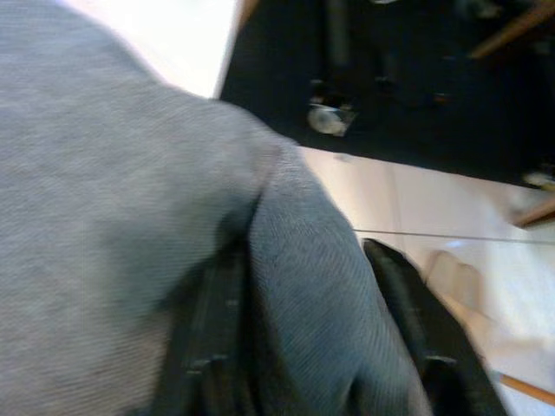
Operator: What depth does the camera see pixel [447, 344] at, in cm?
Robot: Approx. 6.6 cm
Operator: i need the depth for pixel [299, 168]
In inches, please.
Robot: Approx. 3.9 in
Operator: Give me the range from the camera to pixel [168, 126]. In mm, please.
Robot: Approx. 99 mm
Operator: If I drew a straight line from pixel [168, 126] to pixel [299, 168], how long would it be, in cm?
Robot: Approx. 3.9 cm
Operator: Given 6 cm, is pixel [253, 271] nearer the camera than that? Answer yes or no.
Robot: No
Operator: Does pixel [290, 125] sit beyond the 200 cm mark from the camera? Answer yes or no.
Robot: No
